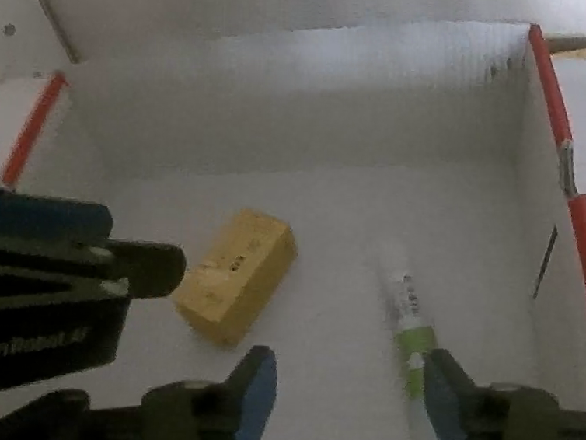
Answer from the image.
Estimate the width of the yellow block at [224, 294]: is it below 0.078 metres?
[1] Yes
[2] No
[1] Yes
From the camera's view, compared with the glue tube at [413, 333], is the yellow block at [224, 294] right or left?
[1] left
[2] right
[1] left
